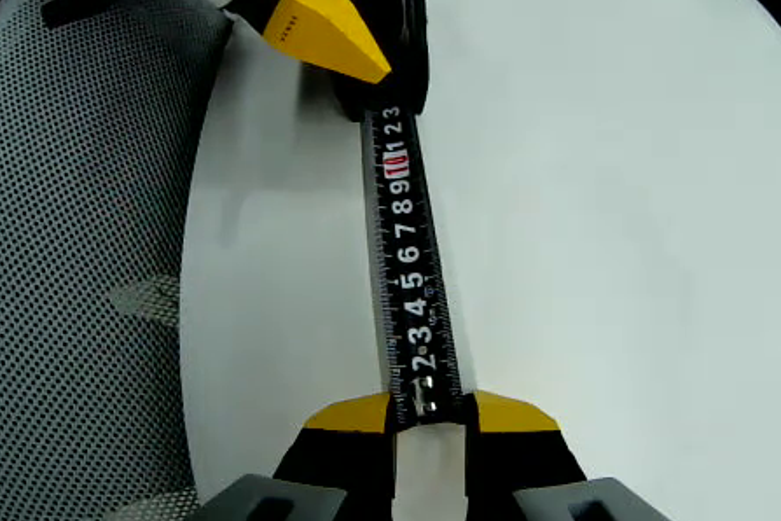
40 millimetres of clearance, enough for the tape measure located at <411, 298>? (Y/N) -> Y
From this vantage point, how far off is the tape measure located at <411, 298>? Give it in mm. Just the number. -> 121
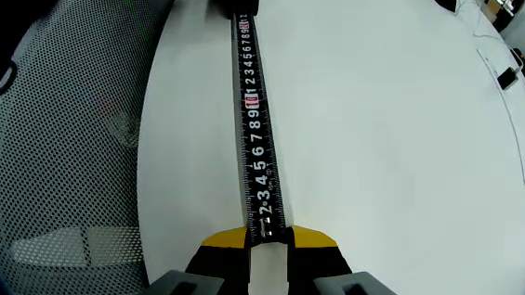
From this vantage point, how far off is the tape measure located at <258, 165>? Give it in mm. Just the number. -> 123
